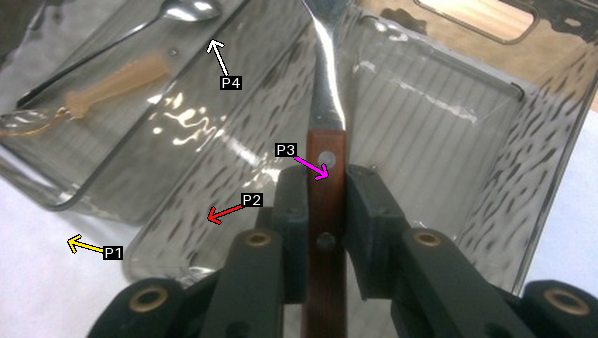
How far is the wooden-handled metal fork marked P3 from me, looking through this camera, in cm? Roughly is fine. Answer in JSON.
{"answer_cm": 9}

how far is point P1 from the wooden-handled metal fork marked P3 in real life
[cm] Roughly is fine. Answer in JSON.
{"answer_cm": 21}

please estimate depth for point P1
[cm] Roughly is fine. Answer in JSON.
{"answer_cm": 21}

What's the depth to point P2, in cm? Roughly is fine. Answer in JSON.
{"answer_cm": 20}

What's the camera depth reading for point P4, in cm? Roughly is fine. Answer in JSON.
{"answer_cm": 17}

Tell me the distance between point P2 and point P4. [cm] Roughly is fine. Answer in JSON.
{"answer_cm": 11}

